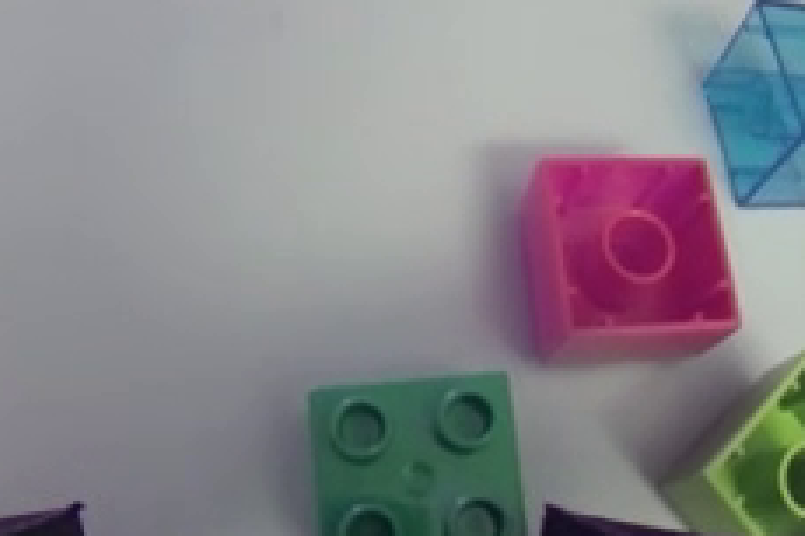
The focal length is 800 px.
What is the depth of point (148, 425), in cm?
14.2
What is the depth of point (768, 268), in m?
0.145
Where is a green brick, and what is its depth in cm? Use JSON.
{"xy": [418, 485], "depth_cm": 11.8}
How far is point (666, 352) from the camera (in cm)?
13.1
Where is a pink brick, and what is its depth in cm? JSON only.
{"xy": [628, 278], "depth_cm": 12.3}
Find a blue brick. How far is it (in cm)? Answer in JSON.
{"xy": [785, 89], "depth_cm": 12.5}
